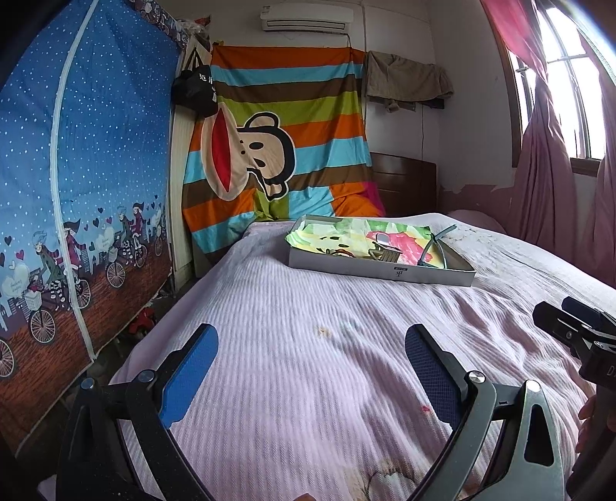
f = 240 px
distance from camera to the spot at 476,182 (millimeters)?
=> ~1309 mm.
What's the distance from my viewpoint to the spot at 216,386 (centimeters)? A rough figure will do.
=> ~14 cm.
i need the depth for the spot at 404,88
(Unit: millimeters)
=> ~1454 mm.
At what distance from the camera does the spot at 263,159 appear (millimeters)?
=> ~1459 mm.
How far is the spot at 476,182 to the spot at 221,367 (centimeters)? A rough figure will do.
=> ~181 cm.
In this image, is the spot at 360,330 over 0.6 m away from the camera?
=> No.
